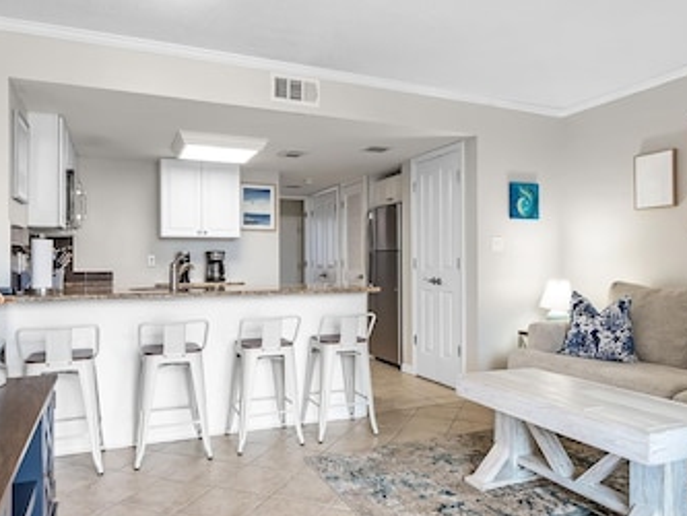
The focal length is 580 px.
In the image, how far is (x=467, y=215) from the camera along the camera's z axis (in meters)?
4.82

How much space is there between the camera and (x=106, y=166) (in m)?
5.91

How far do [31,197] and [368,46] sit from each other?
242cm

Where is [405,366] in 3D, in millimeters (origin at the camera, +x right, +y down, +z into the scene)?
(631, 1077, 5929)

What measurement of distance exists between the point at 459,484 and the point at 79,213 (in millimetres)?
3762

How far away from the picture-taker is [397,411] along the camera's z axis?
14.3 ft

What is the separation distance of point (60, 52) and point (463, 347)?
11.9 feet

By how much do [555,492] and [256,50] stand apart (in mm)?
2974

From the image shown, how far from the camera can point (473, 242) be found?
472 centimetres

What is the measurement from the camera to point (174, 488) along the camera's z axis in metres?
3.01

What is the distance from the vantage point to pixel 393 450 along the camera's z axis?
11.5ft

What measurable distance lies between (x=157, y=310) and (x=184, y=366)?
39cm

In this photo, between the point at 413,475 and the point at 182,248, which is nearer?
the point at 413,475

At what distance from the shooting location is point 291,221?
914 centimetres

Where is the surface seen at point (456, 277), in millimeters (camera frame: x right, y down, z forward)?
(979, 153, 4973)

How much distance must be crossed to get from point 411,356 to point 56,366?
3.49 metres

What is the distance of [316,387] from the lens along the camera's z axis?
416cm

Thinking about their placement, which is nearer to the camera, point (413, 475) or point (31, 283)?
point (413, 475)

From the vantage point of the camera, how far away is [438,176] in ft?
17.2

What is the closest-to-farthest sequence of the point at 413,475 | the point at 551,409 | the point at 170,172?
the point at 551,409
the point at 413,475
the point at 170,172

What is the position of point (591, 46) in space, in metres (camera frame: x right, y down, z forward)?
(1.56, -1.34, 3.52)

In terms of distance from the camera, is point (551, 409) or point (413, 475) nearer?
point (551, 409)

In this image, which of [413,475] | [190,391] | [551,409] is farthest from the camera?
[190,391]
